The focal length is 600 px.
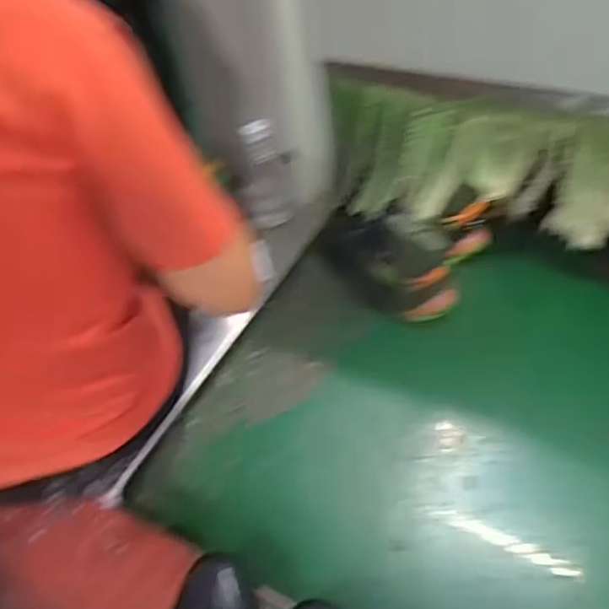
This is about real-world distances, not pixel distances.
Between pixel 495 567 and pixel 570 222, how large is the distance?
47.1 centimetres

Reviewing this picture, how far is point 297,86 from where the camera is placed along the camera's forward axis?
92.0cm

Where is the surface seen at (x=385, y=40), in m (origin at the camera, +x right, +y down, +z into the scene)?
(0.118, -0.385, 0.874)

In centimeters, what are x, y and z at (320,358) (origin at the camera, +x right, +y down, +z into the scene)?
(2.2, 7.6, 85.5)

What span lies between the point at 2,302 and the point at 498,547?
59.0cm

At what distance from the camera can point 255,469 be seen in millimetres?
793

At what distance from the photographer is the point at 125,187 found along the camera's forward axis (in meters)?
0.493

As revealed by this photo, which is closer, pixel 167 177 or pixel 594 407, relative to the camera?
pixel 167 177

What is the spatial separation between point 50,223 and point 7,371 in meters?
0.196

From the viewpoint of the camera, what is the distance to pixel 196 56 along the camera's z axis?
1019 millimetres

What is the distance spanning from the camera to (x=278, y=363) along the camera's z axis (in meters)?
0.844

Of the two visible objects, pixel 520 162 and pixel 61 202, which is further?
pixel 520 162

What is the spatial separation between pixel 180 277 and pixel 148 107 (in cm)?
15.9

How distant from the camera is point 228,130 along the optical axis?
1.006 metres

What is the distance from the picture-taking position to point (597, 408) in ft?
2.526

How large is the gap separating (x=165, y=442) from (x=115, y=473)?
7.1 centimetres

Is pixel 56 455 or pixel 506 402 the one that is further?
pixel 506 402

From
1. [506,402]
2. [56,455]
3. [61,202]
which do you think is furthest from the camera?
[506,402]

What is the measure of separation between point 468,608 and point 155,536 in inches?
14.49

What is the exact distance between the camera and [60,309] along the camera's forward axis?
574 millimetres

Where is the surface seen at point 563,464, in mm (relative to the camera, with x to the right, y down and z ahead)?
(323, 199, 749)

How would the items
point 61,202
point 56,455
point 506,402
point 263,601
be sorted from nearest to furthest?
point 61,202, point 263,601, point 56,455, point 506,402

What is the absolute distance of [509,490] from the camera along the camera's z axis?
2.398 ft
